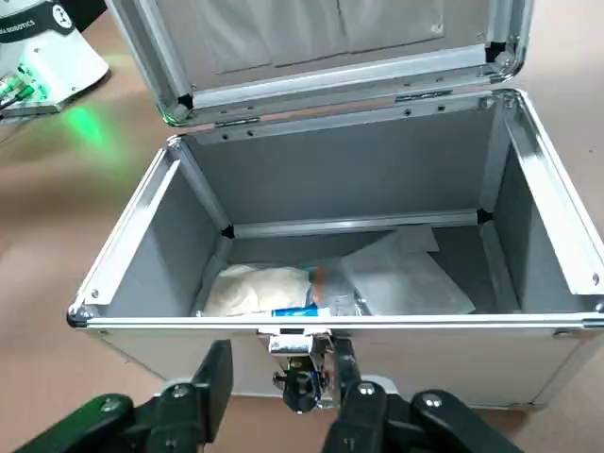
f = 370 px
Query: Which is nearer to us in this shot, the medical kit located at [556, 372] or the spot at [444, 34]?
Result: The medical kit located at [556, 372]
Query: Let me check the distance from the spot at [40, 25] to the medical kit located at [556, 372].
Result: Approximately 84.1 cm
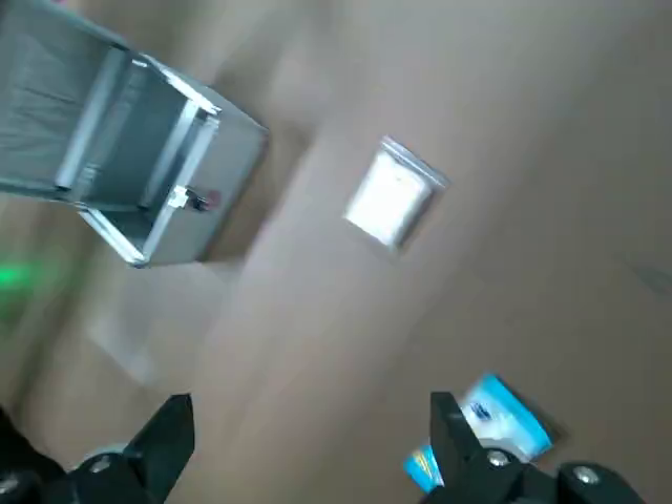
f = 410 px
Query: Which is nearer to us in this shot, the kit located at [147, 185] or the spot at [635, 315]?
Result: The spot at [635, 315]
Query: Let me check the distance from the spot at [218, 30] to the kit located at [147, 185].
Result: Approximately 27.3 cm
